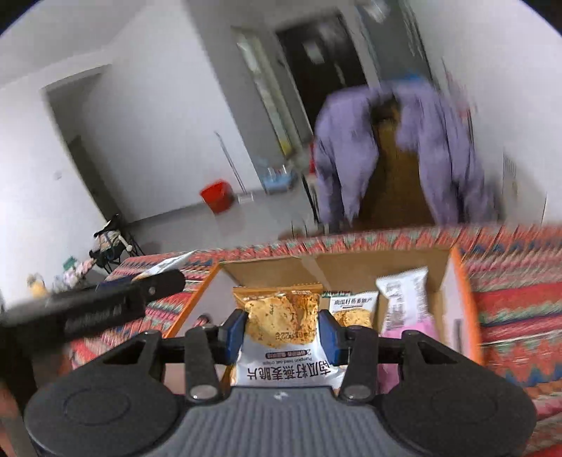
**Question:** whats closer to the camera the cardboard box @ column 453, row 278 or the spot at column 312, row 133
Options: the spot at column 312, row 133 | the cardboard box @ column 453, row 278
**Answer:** the cardboard box @ column 453, row 278

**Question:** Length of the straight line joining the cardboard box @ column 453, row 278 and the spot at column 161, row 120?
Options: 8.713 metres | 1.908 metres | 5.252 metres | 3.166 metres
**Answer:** 3.166 metres

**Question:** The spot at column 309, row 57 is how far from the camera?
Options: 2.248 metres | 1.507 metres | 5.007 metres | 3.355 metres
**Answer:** 3.355 metres

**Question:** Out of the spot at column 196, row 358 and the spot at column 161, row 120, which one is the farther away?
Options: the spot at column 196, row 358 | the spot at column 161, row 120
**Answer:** the spot at column 161, row 120

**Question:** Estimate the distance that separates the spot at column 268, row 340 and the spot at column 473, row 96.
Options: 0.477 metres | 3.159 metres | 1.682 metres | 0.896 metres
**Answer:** 1.682 metres

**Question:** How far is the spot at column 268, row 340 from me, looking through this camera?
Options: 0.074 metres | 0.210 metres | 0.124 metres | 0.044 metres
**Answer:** 0.124 metres

